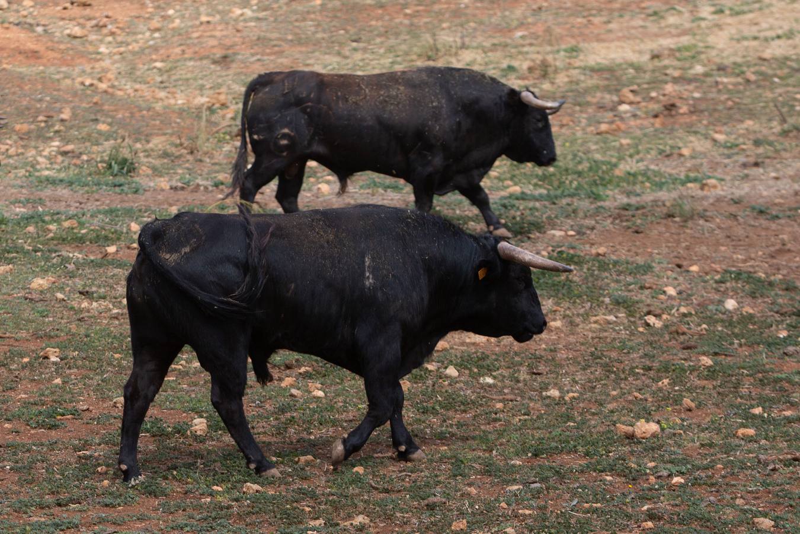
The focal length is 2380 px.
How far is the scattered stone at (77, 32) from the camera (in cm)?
3803.1
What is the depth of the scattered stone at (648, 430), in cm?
1393.0
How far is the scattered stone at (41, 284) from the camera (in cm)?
1915.6
